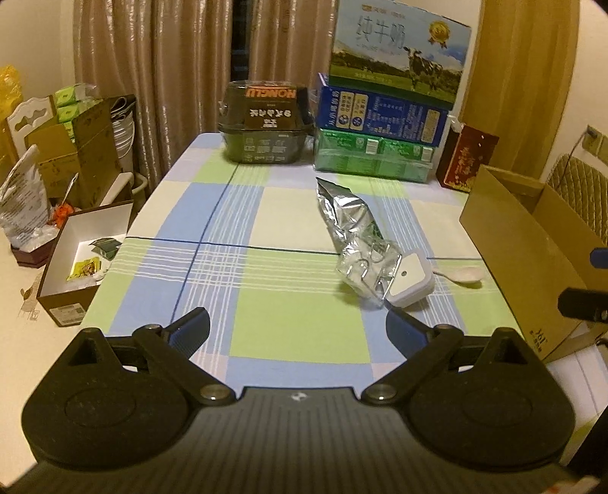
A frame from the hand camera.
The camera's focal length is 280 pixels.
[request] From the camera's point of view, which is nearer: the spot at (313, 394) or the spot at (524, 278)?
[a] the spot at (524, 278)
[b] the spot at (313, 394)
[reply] [b] the spot at (313, 394)
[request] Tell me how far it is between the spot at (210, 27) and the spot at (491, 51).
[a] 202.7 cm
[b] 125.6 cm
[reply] [b] 125.6 cm
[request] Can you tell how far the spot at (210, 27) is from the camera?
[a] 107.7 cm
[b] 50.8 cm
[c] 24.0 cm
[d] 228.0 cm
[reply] [a] 107.7 cm
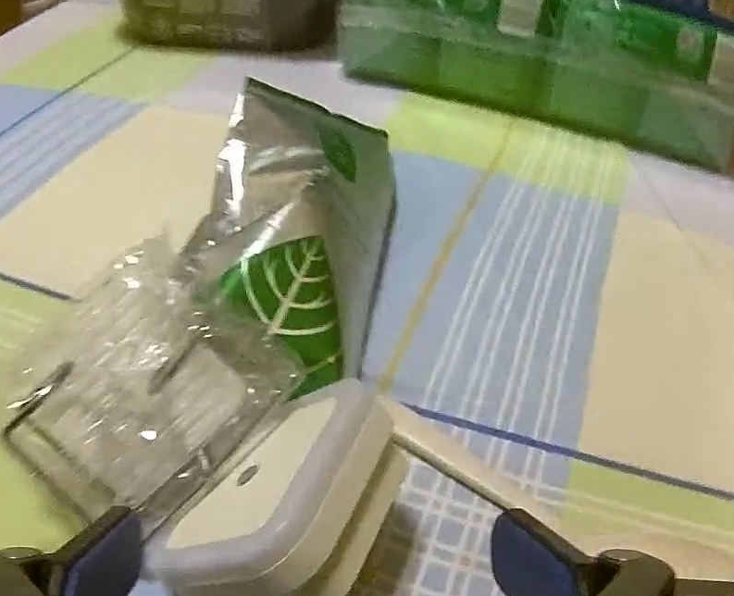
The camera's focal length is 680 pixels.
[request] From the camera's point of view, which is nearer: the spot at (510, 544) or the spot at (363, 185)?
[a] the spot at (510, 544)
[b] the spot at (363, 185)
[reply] [a] the spot at (510, 544)
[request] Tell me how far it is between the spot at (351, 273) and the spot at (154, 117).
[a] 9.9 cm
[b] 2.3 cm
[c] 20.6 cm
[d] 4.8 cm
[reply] [c] 20.6 cm
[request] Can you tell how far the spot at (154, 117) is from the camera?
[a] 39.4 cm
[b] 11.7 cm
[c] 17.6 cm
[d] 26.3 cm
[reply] [a] 39.4 cm
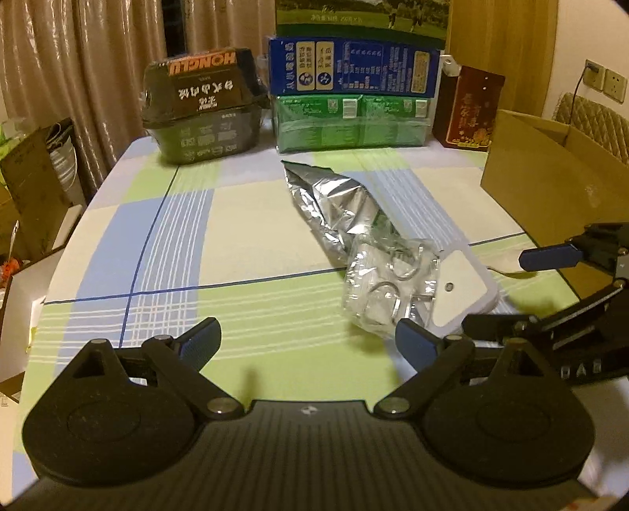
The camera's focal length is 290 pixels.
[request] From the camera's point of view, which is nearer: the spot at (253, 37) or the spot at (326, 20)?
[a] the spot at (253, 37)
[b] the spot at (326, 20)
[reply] [b] the spot at (326, 20)
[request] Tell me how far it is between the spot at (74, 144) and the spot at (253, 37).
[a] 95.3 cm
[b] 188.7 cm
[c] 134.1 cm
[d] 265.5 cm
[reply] [a] 95.3 cm
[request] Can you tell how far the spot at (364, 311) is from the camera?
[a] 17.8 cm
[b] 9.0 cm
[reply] [a] 17.8 cm
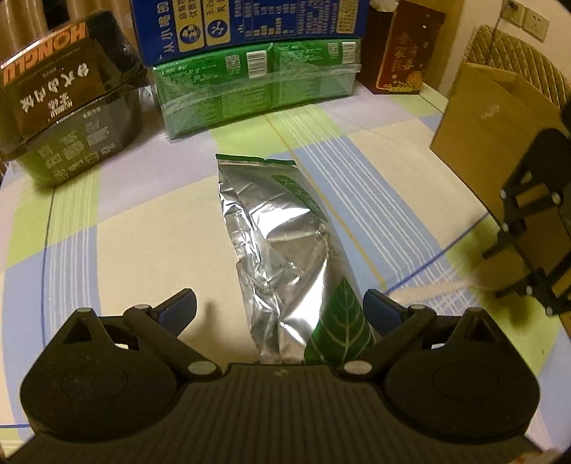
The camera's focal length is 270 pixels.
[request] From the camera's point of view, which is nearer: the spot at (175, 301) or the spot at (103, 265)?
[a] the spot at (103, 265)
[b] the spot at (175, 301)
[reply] [b] the spot at (175, 301)
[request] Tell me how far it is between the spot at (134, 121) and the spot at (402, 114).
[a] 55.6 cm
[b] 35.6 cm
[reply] [b] 35.6 cm
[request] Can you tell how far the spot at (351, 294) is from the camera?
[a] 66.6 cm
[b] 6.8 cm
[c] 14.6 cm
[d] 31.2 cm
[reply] [c] 14.6 cm
